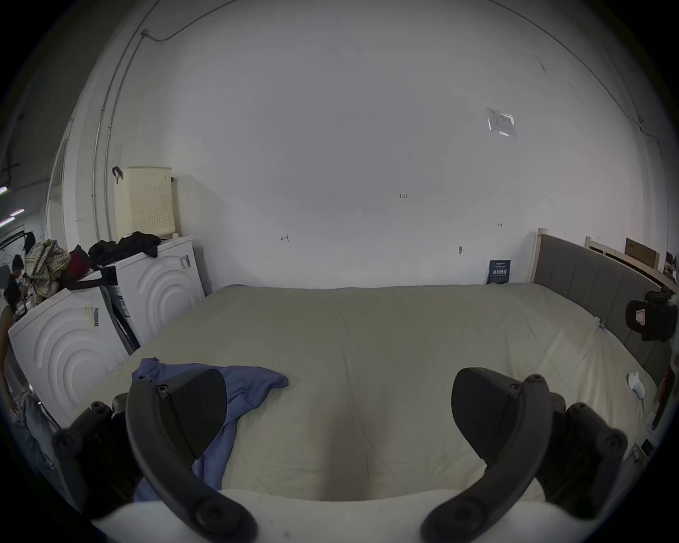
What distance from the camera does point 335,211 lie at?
1.003 meters

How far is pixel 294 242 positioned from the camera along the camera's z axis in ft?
3.541

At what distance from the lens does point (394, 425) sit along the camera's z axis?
0.331 metres

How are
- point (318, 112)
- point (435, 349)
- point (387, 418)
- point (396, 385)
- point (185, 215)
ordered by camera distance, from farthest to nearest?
1. point (185, 215)
2. point (318, 112)
3. point (435, 349)
4. point (396, 385)
5. point (387, 418)

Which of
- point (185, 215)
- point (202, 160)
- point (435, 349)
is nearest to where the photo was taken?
point (435, 349)

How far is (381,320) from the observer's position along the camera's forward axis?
0.729m

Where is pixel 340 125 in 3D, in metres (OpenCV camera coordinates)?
(0.005, -0.750, 0.850)

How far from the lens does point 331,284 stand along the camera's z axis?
3.697ft

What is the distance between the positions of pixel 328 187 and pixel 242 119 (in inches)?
27.47

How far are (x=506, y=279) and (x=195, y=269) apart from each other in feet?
6.434

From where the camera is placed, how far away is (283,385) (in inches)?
17.35

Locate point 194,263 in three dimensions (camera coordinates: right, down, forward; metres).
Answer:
(-0.896, -0.052, 1.037)

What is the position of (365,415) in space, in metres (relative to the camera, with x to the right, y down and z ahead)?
(0.056, 0.308, 0.362)

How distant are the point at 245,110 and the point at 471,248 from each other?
1533mm

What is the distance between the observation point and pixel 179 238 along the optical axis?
0.903 meters

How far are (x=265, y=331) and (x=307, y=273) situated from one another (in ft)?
1.641

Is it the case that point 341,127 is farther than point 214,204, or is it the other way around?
point 214,204

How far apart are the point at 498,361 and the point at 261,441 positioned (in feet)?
2.114

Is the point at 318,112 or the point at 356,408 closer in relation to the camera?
the point at 356,408

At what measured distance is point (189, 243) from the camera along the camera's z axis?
0.985 meters

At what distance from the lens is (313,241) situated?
3.499 ft

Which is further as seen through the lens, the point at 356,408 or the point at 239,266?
the point at 239,266

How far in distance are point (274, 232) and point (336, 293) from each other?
19.15 inches
